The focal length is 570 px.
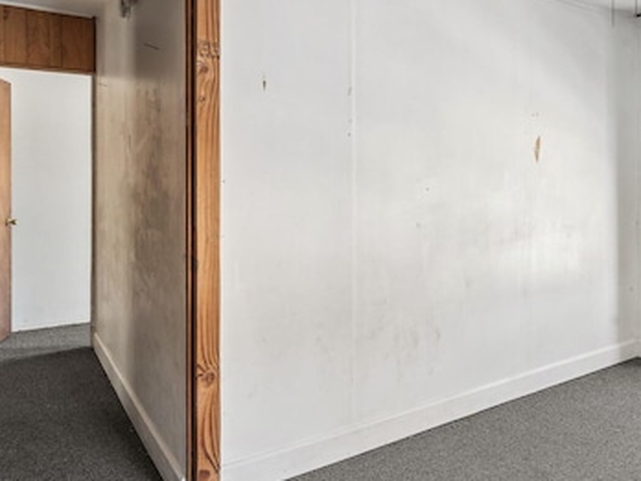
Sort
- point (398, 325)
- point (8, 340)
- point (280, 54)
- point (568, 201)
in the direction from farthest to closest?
point (8, 340) > point (568, 201) > point (398, 325) > point (280, 54)

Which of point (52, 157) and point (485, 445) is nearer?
point (485, 445)

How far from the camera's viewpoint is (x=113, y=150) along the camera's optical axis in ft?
12.4

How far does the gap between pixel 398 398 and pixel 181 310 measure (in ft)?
3.97

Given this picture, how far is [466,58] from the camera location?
3.04 meters

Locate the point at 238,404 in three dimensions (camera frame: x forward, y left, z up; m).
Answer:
(2.54, 0.32, -0.67)

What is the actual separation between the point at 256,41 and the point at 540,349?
8.15 ft

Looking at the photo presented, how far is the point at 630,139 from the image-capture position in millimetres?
3859

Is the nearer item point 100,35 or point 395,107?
point 395,107

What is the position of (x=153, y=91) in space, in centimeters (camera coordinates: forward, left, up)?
(275, 76, 71)

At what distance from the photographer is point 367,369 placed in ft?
9.45

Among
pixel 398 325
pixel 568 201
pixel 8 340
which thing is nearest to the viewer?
pixel 398 325

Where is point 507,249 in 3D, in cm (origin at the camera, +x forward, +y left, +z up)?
(330, -111, -5)

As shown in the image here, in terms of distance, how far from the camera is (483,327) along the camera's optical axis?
3.25m

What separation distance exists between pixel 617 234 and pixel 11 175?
506 cm

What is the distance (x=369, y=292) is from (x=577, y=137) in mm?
1880

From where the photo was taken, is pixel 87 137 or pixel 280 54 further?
pixel 87 137

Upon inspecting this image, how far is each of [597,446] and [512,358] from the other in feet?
2.39

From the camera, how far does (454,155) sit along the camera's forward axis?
10.0 ft

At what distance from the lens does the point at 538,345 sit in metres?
3.49

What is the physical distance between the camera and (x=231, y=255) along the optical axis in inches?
97.4

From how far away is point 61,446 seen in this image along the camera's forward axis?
10.2 feet

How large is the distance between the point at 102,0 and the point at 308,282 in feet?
8.28
